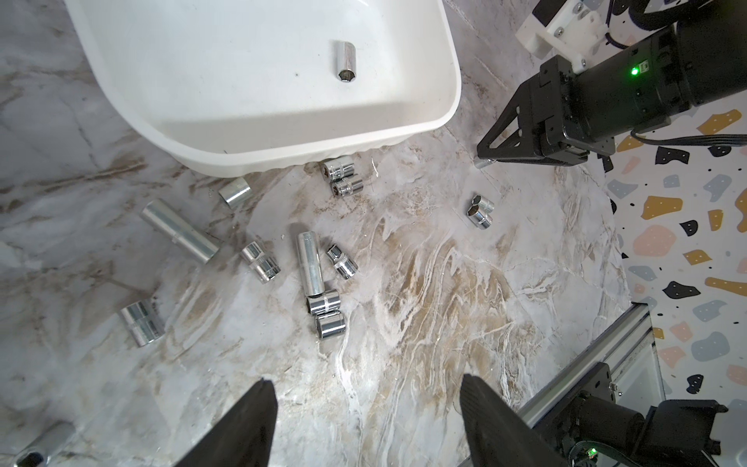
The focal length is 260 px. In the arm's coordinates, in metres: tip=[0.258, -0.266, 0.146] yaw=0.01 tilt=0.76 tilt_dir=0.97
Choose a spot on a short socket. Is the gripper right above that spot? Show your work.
Short socket: pixel (346, 266)
Going straight down, the gripper lands at: (290, 330)
Error right in the image ~ 0.040 m
Error up in the image ~ 0.048 m
Image right, in the arm's axes = (cos(yaw), sin(yaw)) = (cos(0.01), sin(0.01)) = (1.000, 0.010)
Image up, in the arm's axes = (-sin(yaw), cos(yaw)) = (-0.010, 1.000)
Move = error right * image right + error up * image up = 0.040 * (1.000, 0.010) + 0.048 * (-0.010, 1.000) = (0.040, 0.048) m
Goal = tip + move = (0.258, -0.266) + (0.040, 0.048) = (0.298, -0.218) m
Length of the move = sqrt(0.040**2 + 0.048**2) = 0.062 m
Lined up (within 0.02 m)? 0.062 >= 0.02, so no
